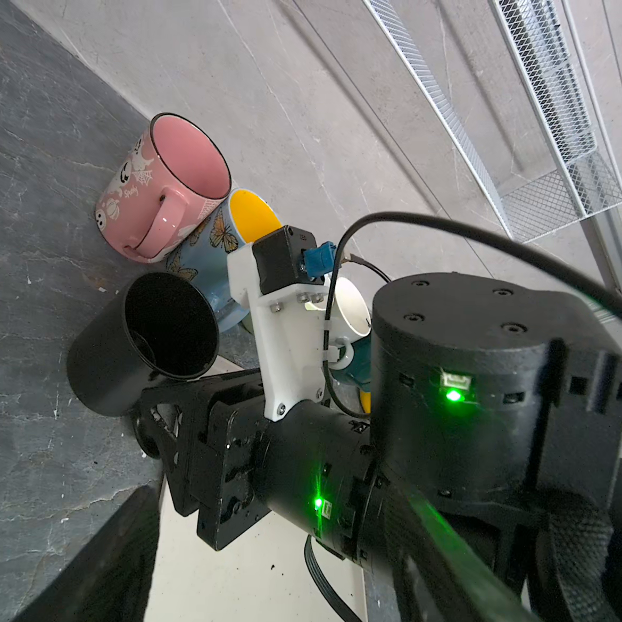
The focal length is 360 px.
The handle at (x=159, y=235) is the target; the vertical direction the black mug needs to travel in the image is up.
With the camera unmoved, the horizontal direction the black mug must move in to be centred is right.
